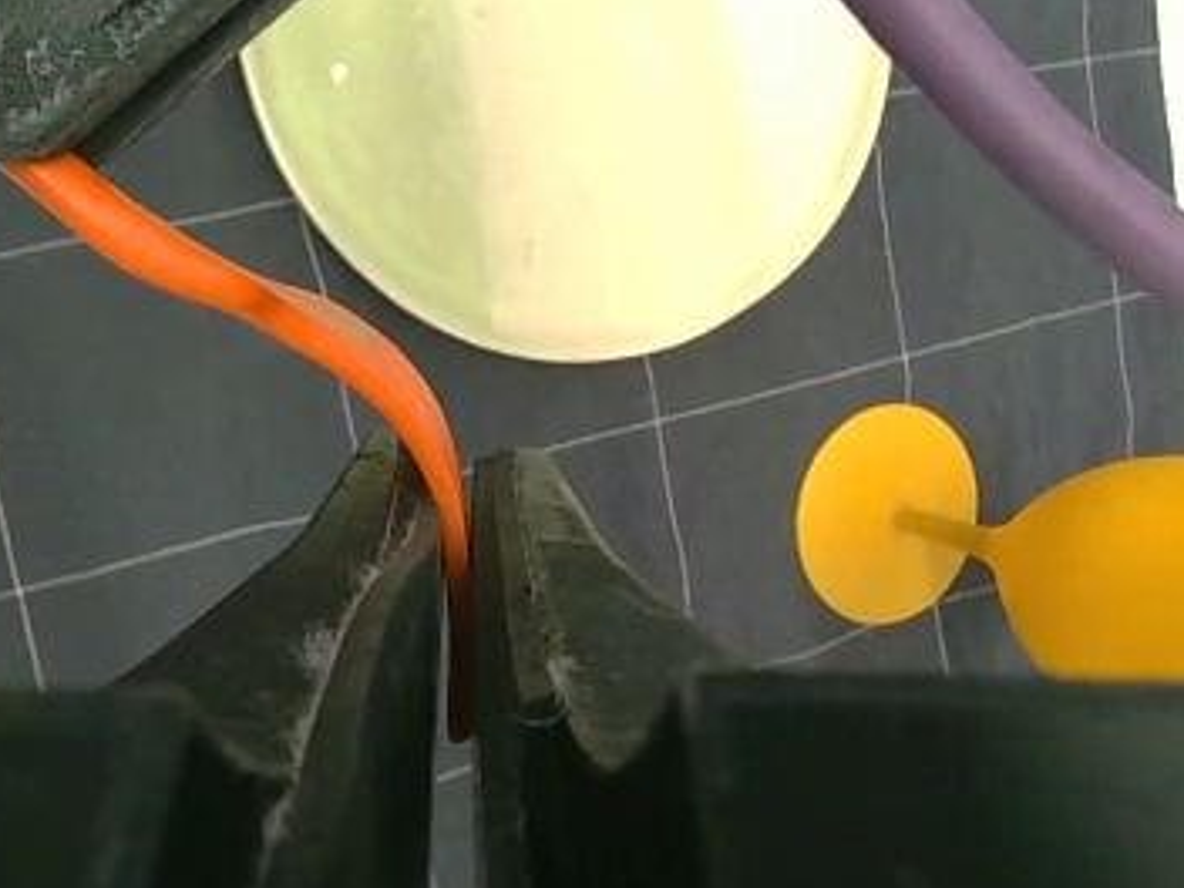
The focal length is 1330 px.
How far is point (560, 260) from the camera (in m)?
0.388
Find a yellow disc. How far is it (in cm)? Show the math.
Position in the image: (889, 459)
Opposite edges: (888, 405), (888, 620)
Span in the image = 620 − 405 = 215 px
Real span ≈ 7.4 cm
Distance from the camera = focal length × real span ÷ span in the image = 1330 × 7.4 ÷ 215 = 45.8 cm
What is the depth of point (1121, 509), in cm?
32.8
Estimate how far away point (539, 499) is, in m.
0.117
